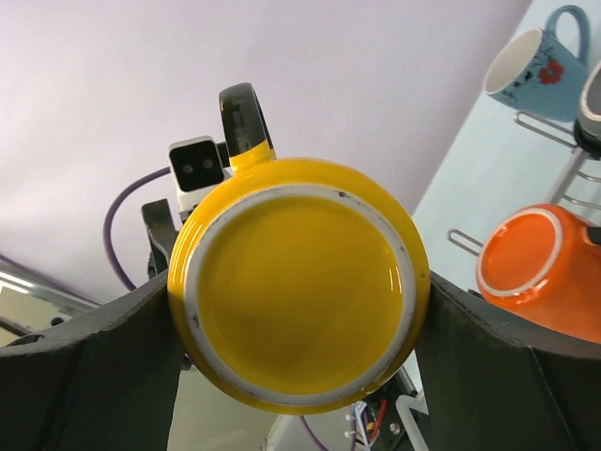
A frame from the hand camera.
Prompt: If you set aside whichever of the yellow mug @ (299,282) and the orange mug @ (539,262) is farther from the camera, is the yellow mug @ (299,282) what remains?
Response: yes

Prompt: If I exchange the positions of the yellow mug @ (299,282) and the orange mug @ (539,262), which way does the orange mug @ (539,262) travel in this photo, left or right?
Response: left

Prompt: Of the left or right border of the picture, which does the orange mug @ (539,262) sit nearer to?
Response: right

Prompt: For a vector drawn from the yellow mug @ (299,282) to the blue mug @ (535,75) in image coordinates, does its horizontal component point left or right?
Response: right

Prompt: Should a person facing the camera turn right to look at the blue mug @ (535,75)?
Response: no

